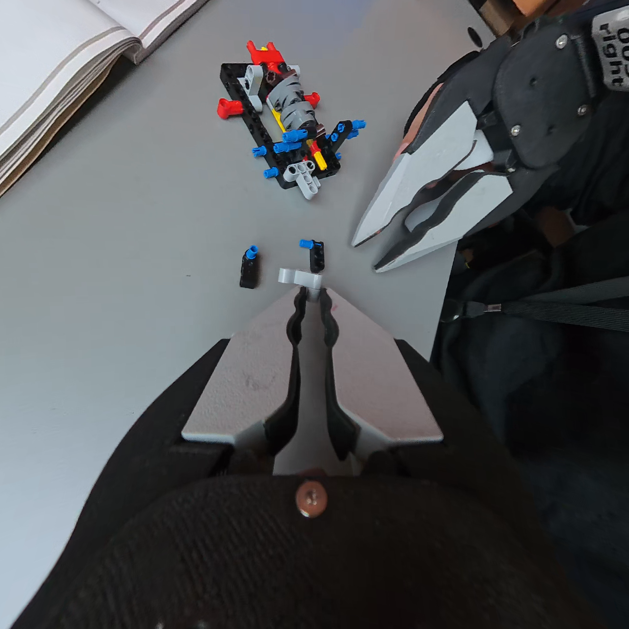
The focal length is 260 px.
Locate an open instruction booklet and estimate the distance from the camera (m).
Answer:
(61, 68), 0.126 m

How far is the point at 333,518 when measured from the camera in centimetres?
4.7

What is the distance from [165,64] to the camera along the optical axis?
0.554 feet

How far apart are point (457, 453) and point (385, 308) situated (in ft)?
0.50

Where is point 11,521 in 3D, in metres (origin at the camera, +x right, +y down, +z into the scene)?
(-0.114, 0.078, 0.099)

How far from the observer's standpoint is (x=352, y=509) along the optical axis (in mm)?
48

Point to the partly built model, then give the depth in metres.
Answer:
(282, 119), 0.178 metres

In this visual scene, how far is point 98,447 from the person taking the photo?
0.12 metres

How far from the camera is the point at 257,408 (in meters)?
0.07

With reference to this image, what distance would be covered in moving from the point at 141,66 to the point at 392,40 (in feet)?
0.94

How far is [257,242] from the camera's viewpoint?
6.74 inches

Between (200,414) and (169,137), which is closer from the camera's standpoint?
(200,414)

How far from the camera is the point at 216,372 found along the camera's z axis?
82mm

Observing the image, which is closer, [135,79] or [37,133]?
[37,133]

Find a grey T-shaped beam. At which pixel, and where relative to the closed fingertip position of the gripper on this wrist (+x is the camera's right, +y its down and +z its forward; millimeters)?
[299,276], offset (-8, -6, -4)

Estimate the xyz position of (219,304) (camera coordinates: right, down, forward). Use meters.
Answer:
(-0.055, -0.006, 0.152)

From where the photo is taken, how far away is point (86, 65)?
0.13 meters

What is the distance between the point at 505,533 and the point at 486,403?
9.33 inches

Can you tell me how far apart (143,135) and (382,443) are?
0.652 feet

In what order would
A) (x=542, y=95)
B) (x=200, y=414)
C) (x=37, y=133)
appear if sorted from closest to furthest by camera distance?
(x=200, y=414)
(x=37, y=133)
(x=542, y=95)
